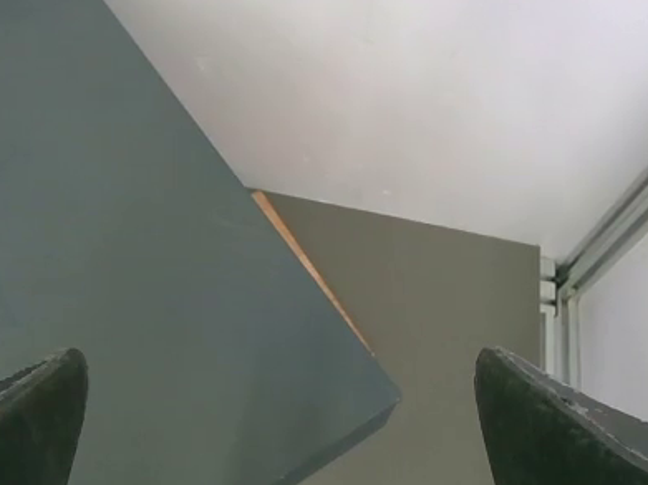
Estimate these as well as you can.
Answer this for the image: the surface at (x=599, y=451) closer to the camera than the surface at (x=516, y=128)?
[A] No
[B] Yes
[B] Yes
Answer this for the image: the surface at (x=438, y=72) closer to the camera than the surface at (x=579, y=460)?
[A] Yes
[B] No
[B] No
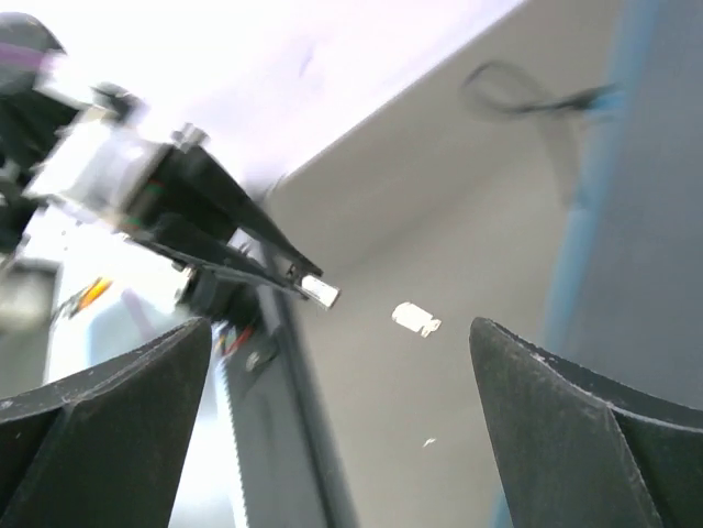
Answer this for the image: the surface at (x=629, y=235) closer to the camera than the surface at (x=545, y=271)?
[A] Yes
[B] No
[A] Yes
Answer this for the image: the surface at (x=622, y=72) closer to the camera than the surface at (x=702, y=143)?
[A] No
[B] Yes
[A] No
